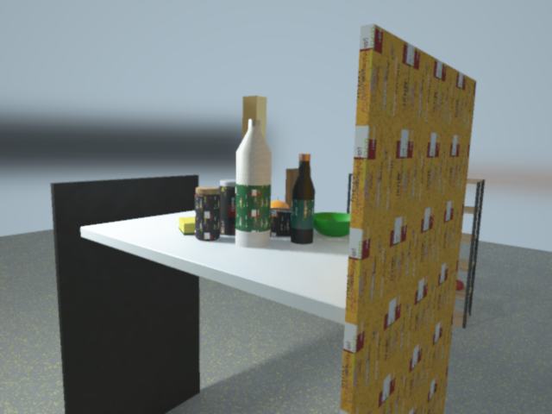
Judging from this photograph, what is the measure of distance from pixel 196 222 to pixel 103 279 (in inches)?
22.73

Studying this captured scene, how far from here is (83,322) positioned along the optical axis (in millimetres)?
1369

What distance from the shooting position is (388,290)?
0.706 metres

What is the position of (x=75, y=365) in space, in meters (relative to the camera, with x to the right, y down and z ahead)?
(-0.679, 0.536, 1.365)

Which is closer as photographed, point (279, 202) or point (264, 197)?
point (264, 197)

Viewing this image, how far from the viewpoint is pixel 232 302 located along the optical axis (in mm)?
2897

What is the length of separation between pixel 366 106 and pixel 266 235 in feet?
1.658

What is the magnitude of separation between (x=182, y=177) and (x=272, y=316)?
1.393 m

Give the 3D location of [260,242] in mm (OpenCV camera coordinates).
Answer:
(-39, 88, 994)

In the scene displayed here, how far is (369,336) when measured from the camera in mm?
664

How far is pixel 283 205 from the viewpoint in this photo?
1274 millimetres

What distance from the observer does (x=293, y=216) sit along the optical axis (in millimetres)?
1041

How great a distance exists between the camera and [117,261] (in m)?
1.443

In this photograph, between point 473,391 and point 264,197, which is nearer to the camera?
point 264,197

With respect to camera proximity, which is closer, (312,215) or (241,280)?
(241,280)

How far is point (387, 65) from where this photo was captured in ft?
1.966

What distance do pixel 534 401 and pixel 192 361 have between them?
5.126ft
